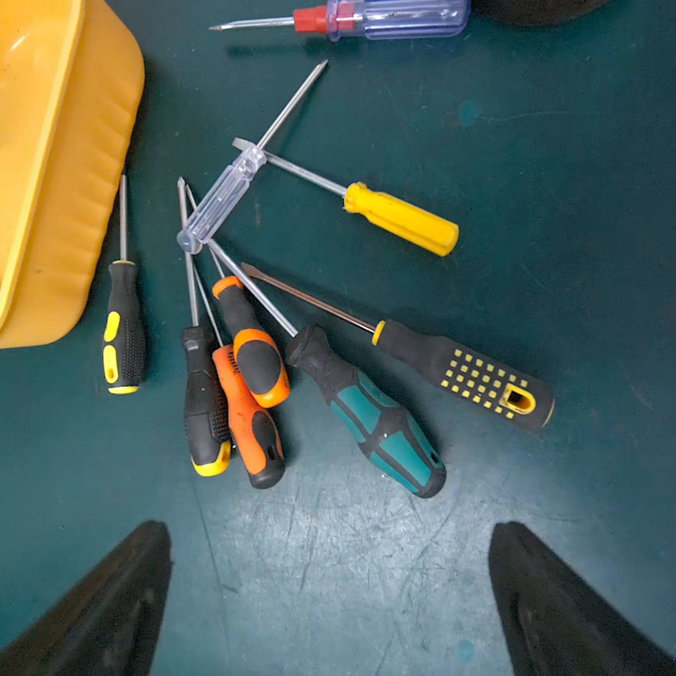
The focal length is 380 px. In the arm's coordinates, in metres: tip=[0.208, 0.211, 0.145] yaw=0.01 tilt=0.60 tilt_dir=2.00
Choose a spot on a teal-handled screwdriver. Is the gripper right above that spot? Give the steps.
Teal-handled screwdriver: at (378, 413)
Spot straight below the gripper: (378, 455)
Gap right in the picture: about 0.000 m
Gap up in the picture: about 0.020 m
Picture right, in the arm's axes = (cos(yaw), sin(yaw)) = (cos(0.01), sin(0.01)) = (1.000, 0.010)
Picture up, in the arm's axes = (-sin(yaw), cos(yaw)) = (-0.010, 1.000)
Move = gap right * picture right + gap up * picture up = 0.000 * (1.000, 0.010) + 0.020 * (-0.010, 1.000) = (0.000, 0.020) m
Target = tip + move = (0.208, 0.211) + (0.000, 0.020) = (0.208, 0.231) m
Length of the move = sqrt(0.000^2 + 0.020^2) = 0.02000 m
Lined up (within 0.02 m)? 0.02000 >= 0.02, so no
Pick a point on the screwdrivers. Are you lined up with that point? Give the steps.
Screwdrivers: at (256, 365)
Spot straight below the gripper: (378, 455)
Gap right in the picture: about -0.074 m
Gap up in the picture: about 0.043 m
Picture right, in the arm's axes = (cos(yaw), sin(yaw)) = (cos(0.01), sin(0.01)) = (1.000, 0.010)
Picture up, in the arm's axes = (-sin(yaw), cos(yaw)) = (-0.010, 1.000)
Move = gap right * picture right + gap up * picture up = -0.074 * (1.000, 0.010) + 0.043 * (-0.010, 1.000) = (-0.074, 0.042) m
Target = tip + move = (0.208, 0.211) + (-0.074, 0.042) = (0.134, 0.253) m
Length of the move = sqrt((-0.074)^2 + 0.042^2) = 0.085 m
Lined up (within 0.02 m)? 0.085 >= 0.02, so no
